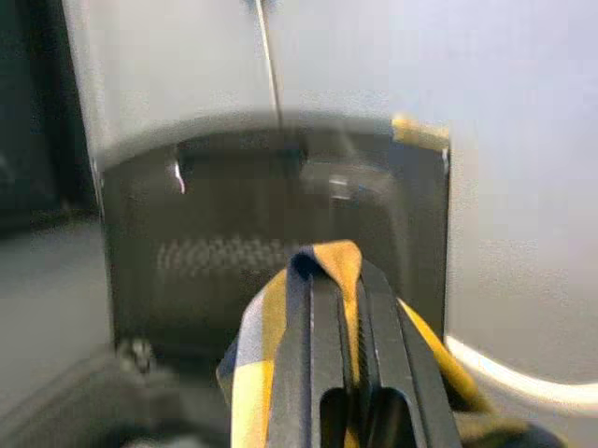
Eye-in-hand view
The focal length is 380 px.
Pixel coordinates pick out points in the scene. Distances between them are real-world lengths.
The Euclidean distance from the spot at pixel 390,149 to the spot at pixel 429,115 measures 4.9 in.
The Euclidean distance from the spot at pixel 276,145 to the spot at pixel 81,417 measures 16.8 in.
The Euclidean distance from the spot at pixel 525,92 to the spot at pixel 325,27 measures 10.8 in.
The picture puts the spot at pixel 81,417 at a depth of 19.1 in.
